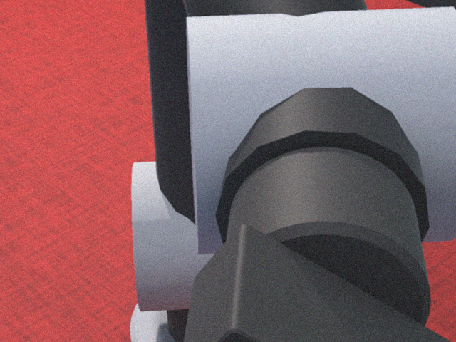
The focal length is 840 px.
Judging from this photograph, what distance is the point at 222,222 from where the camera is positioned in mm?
331

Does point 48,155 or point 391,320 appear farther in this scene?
point 48,155

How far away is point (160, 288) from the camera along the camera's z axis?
22.39 inches

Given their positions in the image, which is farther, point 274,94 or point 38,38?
point 38,38

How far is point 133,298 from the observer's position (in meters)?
0.736

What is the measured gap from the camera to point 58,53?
1099 mm

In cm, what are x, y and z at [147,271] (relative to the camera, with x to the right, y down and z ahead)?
(-5.4, 6.7, 56.2)

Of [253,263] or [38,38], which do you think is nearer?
[253,263]

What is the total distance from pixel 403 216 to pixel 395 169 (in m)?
0.028

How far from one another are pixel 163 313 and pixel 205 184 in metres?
0.358

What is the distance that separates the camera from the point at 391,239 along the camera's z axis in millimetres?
270

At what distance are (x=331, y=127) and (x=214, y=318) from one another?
97 mm

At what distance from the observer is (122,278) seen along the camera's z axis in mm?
757

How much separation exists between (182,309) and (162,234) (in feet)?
0.274

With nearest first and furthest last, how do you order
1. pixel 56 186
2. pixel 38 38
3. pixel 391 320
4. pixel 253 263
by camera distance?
pixel 253 263
pixel 391 320
pixel 56 186
pixel 38 38

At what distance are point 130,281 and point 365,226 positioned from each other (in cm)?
50.9

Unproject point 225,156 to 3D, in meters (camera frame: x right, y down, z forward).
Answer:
(-0.001, -0.006, 0.330)

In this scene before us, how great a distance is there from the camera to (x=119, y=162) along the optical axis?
0.901m

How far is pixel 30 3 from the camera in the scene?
1.223 m

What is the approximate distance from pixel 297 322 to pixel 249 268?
0.021m

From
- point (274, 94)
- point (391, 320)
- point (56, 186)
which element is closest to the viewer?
point (391, 320)

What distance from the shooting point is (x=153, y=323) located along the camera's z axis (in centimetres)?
66.4

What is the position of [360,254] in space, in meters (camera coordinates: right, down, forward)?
(0.043, 0.027, 0.270)
